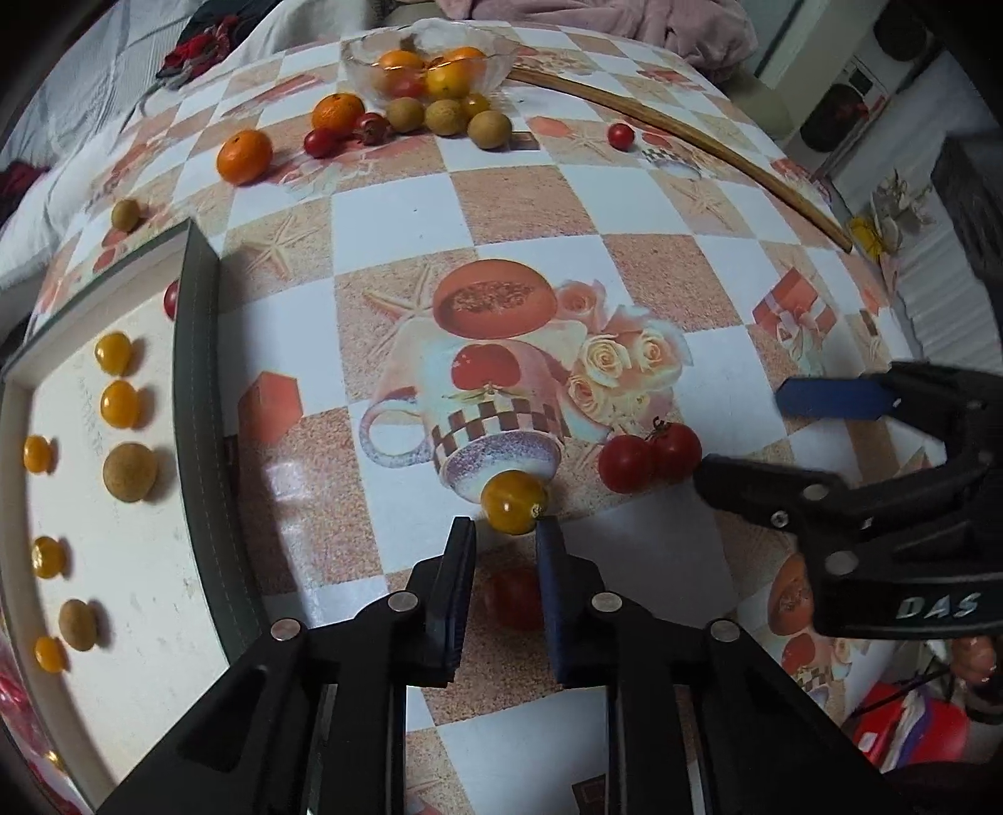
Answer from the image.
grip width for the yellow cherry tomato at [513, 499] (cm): 2.0
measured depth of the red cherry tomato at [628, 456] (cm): 12.9
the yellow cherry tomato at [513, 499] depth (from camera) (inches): 4.7
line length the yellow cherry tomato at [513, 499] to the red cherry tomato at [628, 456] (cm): 4.3
